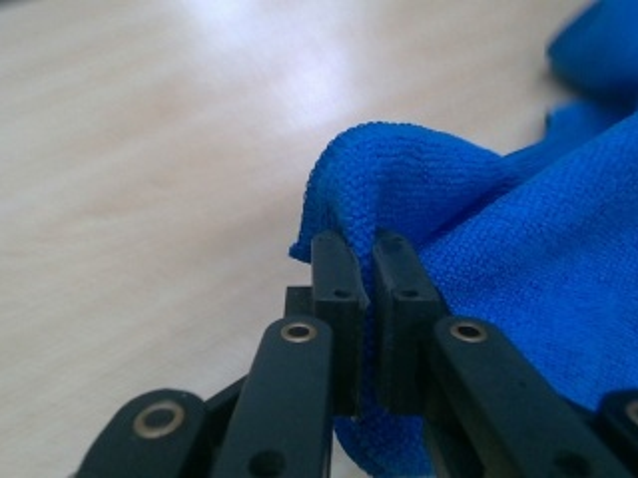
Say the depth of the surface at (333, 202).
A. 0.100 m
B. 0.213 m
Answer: A
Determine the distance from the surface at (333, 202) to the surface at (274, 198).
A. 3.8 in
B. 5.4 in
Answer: A
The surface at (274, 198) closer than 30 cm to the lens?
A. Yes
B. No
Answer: A
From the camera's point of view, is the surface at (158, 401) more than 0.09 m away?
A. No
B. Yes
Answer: A
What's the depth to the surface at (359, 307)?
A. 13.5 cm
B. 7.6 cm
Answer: B
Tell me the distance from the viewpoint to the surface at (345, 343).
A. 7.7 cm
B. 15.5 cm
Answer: A
